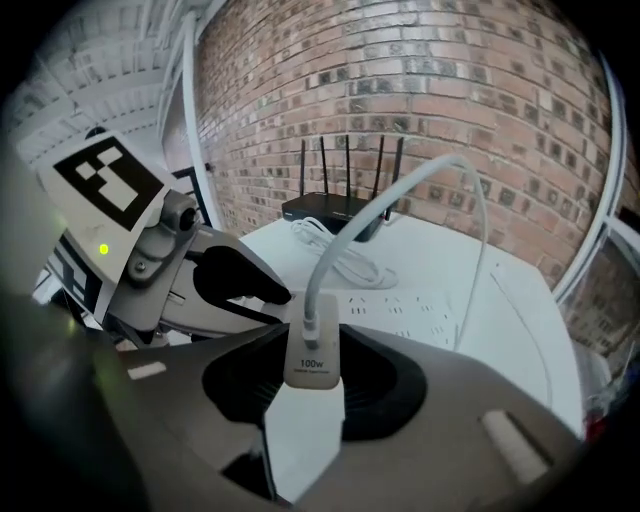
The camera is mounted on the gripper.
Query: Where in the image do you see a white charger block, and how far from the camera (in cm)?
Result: (313, 373), 7.1cm
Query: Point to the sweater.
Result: can't see any sweater
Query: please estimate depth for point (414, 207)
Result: approx. 41.5cm
